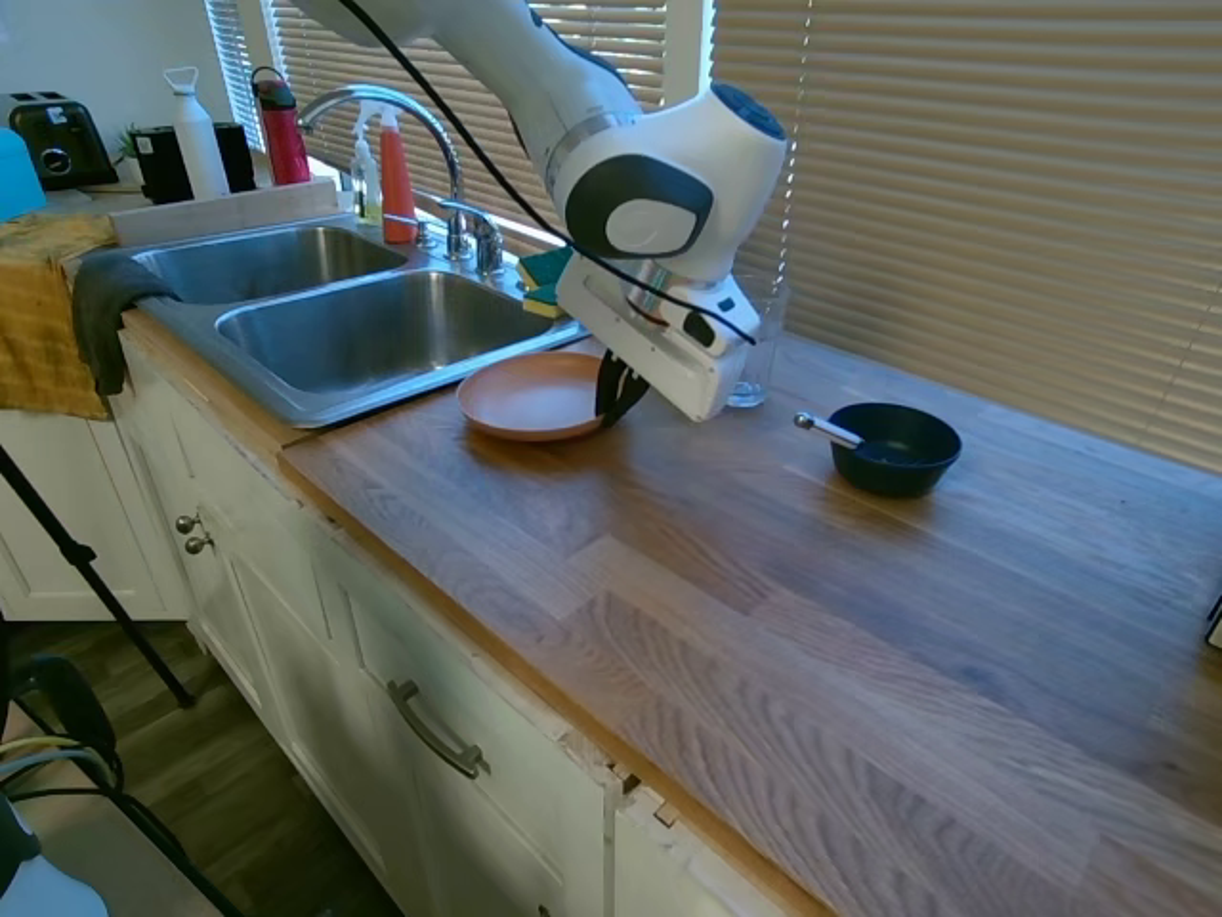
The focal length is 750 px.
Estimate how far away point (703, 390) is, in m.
0.659
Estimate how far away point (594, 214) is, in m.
0.516
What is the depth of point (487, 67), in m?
0.530
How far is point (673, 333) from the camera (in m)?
0.644
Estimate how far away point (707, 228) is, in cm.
56.8
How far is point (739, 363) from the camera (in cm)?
64.8
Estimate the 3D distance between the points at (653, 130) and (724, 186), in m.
0.067
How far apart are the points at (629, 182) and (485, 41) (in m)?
0.139
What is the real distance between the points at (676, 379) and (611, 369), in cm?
8.2
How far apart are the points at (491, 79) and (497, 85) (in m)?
0.007
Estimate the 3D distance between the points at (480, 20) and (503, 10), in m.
0.017
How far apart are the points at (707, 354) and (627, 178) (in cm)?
17.7
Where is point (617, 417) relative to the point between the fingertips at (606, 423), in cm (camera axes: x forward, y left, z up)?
-2.8, -1.2, 0.4
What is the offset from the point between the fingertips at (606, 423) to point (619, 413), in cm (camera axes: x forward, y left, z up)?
-3.5, -1.4, 0.8
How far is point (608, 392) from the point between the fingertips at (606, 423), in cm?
4.7
